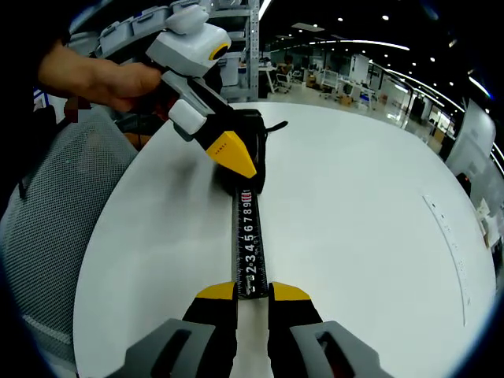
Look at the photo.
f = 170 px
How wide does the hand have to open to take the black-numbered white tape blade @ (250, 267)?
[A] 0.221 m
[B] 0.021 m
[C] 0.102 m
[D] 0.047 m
B
